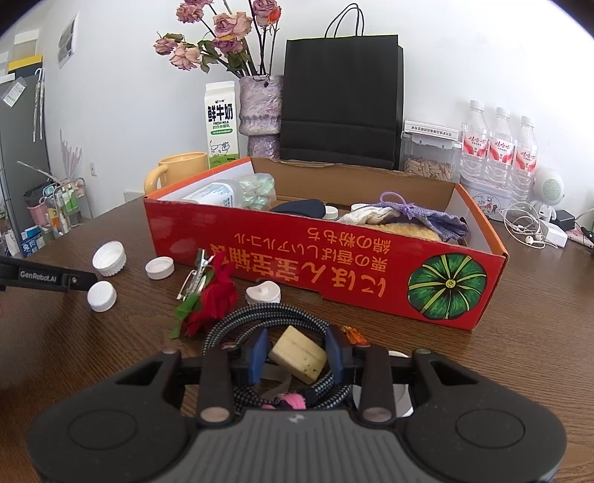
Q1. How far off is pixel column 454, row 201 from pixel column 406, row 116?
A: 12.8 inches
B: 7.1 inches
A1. A

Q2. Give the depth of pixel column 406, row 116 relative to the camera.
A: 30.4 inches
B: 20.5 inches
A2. B

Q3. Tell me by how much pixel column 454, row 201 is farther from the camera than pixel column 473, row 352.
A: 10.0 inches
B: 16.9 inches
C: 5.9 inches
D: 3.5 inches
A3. C

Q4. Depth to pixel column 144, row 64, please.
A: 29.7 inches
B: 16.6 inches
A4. A

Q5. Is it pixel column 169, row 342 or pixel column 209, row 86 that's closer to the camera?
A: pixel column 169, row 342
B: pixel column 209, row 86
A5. A

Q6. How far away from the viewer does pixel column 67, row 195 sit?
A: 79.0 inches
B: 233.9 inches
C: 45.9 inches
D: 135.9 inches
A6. C

